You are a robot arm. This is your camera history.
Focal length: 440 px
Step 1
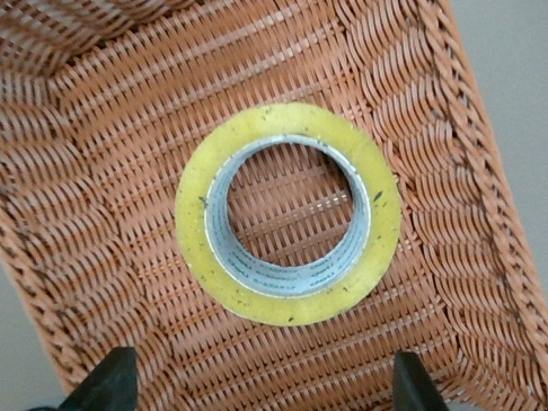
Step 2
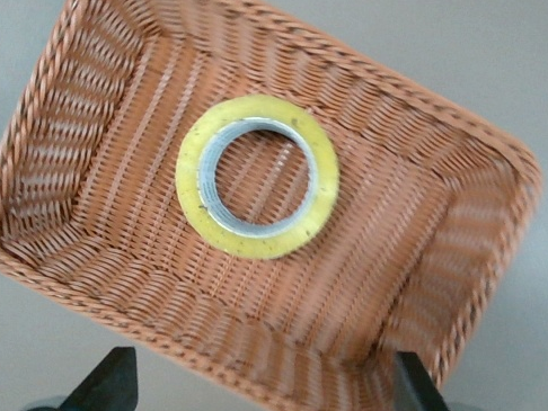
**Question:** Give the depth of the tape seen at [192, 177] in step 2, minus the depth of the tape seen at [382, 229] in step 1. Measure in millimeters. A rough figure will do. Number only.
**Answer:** 80

